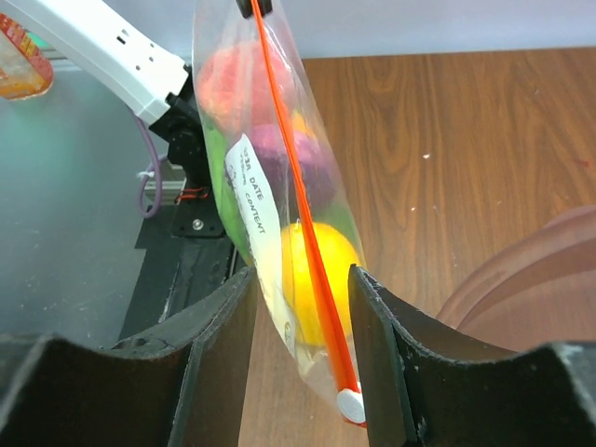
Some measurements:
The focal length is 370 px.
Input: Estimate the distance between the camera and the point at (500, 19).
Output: 58.2 cm
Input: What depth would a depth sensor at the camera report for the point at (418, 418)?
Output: 6.4 cm
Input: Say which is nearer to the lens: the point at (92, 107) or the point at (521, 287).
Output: the point at (521, 287)
